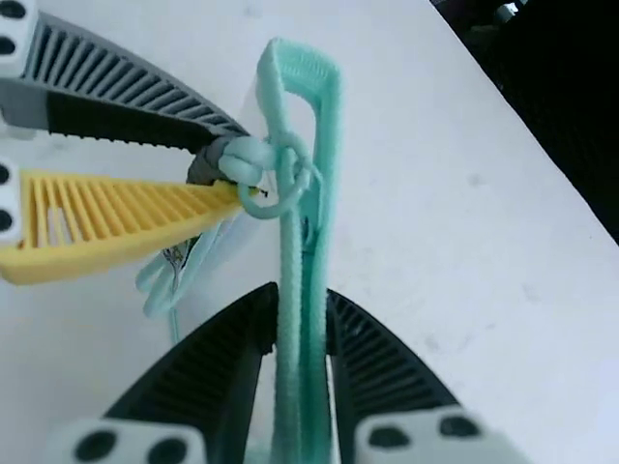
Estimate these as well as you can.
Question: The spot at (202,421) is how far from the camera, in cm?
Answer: ~8.2 centimetres

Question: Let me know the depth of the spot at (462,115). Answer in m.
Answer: ~0.369 metres

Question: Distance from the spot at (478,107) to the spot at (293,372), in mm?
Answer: ~333 millimetres

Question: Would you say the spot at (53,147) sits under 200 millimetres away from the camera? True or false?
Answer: False

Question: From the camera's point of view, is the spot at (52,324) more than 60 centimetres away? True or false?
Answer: False

